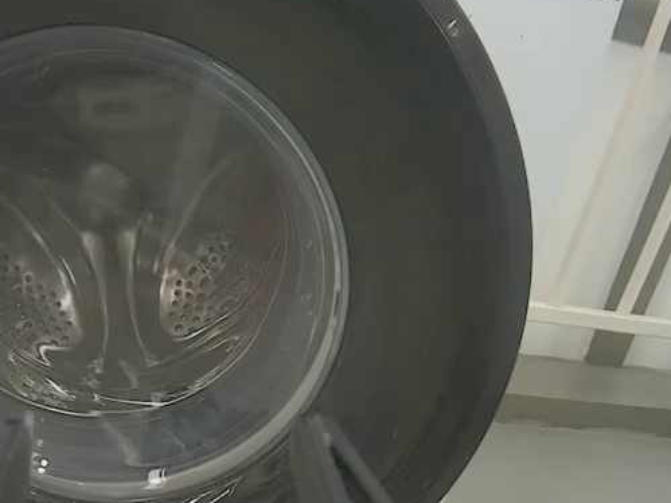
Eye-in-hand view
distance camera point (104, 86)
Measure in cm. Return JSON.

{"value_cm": 41.7}

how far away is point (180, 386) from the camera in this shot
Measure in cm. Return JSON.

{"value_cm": 50.0}

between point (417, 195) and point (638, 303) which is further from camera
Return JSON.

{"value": "point (638, 303)"}

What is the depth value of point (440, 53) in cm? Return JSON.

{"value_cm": 41.6}

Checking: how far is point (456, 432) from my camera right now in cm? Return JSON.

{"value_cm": 46.7}

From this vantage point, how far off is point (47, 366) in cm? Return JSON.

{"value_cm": 46.0}

